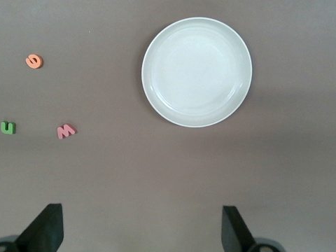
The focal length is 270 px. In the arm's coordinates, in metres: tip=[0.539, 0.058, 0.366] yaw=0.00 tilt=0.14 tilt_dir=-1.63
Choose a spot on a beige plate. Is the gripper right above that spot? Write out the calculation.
Beige plate: pixel (196, 72)
Where the gripper would land: (156, 96)
Offset right in the image ~ 0.075 m
Offset up in the image ~ 0.043 m
Image right, in the arm's axes = (cos(yaw), sin(yaw)) = (cos(0.00), sin(0.00)) = (1.000, 0.000)
Image up, in the arm's axes = (-sin(yaw), cos(yaw)) = (0.000, 1.000)
Move = offset right * image right + offset up * image up = 0.075 * (1.000, 0.000) + 0.043 * (0.000, 1.000) = (0.075, 0.043) m
New position = tip + move = (0.539, 0.058) + (0.075, 0.043) = (0.614, 0.101) m
Distance to move = sqrt(0.075**2 + 0.043**2) = 0.086 m
Lined up (within 0.02 m)? 0.086 >= 0.02, so no
